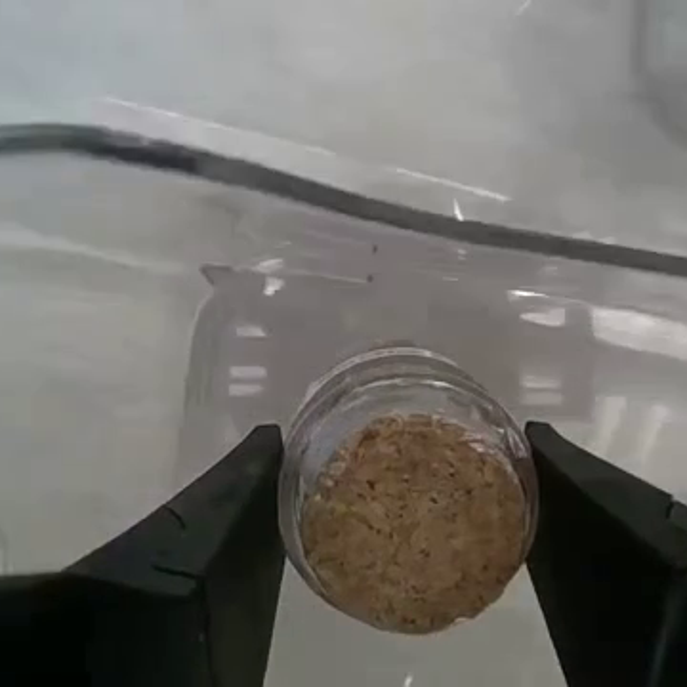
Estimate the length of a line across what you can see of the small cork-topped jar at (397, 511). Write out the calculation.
True span ≈ 4.2 cm
Opposite edges: (347, 613), (466, 374)
Span in the image = √((466 − 347)² + (613 − 374)²) = 267 px
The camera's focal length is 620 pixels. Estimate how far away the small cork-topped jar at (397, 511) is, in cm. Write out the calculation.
Distance from the camera = focal length × true span / span in the image = 620 × 4.2 / 267 = 9.8 cm
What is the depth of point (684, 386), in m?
0.162
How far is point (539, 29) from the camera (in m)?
0.148
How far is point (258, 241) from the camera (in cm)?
16.1
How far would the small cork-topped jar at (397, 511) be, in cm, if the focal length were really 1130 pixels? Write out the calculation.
Distance from the camera = focal length × true span / span in the image = 1130 × 4.2 / 267 = 17.8 cm
